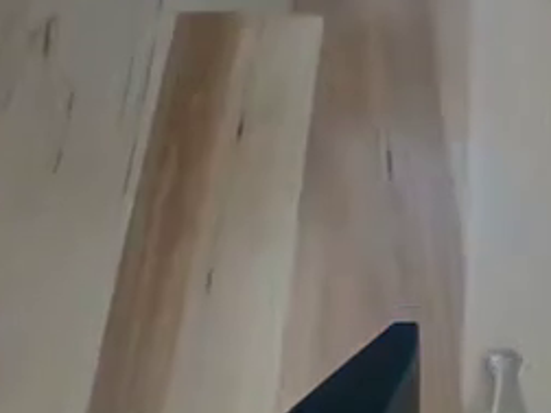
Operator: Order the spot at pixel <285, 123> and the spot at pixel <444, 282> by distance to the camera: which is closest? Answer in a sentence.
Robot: In the comparison between the spot at pixel <285, 123> and the spot at pixel <444, 282>, the closer to the camera is the spot at pixel <444, 282>.
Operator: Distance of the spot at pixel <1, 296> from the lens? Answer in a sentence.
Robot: The picture puts the spot at pixel <1, 296> at a depth of 19.3 centimeters.
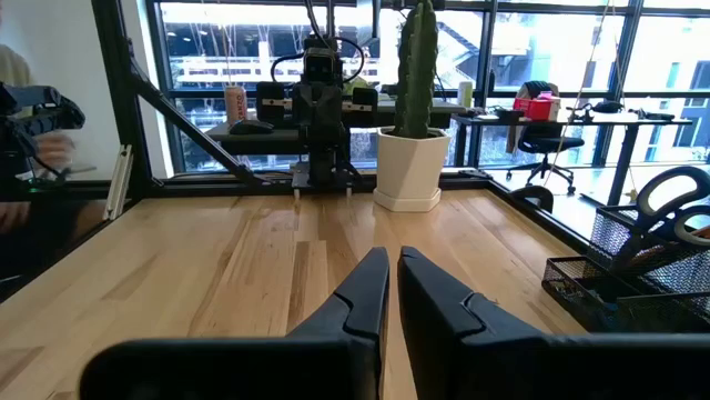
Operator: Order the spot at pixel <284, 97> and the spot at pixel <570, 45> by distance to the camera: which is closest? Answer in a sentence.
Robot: In the comparison between the spot at pixel <284, 97> and the spot at pixel <570, 45>, the closer to the camera is the spot at pixel <284, 97>.
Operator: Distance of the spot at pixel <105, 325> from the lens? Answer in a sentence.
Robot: The picture puts the spot at pixel <105, 325> at a depth of 36.1 centimeters.
